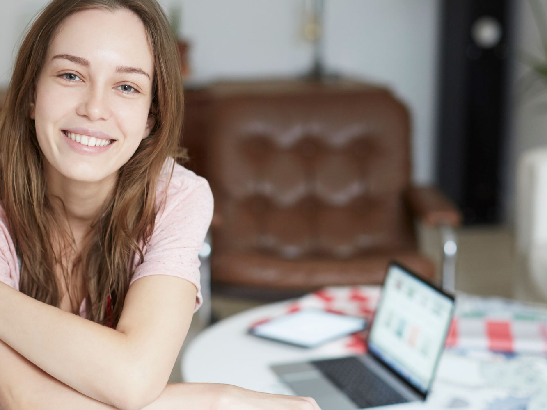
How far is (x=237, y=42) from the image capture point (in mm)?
3875

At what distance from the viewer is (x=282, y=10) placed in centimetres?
389

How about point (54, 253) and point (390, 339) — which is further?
point (390, 339)

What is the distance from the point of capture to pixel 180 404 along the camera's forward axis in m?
0.99

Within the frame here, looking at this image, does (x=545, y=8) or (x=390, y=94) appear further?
(x=545, y=8)

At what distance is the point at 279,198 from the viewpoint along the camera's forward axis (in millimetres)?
2666

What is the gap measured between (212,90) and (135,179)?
2247 millimetres

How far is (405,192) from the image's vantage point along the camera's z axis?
2.63 m

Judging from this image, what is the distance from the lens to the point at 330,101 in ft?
8.94

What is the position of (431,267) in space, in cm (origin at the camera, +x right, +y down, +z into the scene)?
(49, 19, 230)

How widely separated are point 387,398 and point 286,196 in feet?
4.99

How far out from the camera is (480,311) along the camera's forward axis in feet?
5.25

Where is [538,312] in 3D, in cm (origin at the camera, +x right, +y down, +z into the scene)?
(57, 23, 162)

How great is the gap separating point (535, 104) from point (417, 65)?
0.66 m

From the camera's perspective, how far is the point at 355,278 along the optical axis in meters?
2.25

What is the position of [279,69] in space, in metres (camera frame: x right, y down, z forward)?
(0.03, -0.73, 3.95)

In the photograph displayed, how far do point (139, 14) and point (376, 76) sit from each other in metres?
3.18

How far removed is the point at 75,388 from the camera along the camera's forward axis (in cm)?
94

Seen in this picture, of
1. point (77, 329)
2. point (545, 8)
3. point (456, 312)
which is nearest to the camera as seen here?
point (77, 329)

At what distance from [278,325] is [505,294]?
1909 mm

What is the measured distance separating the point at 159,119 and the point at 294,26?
296cm

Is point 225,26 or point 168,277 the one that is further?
point 225,26

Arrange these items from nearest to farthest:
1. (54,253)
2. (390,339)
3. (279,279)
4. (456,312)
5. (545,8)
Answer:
(54,253) → (390,339) → (456,312) → (279,279) → (545,8)
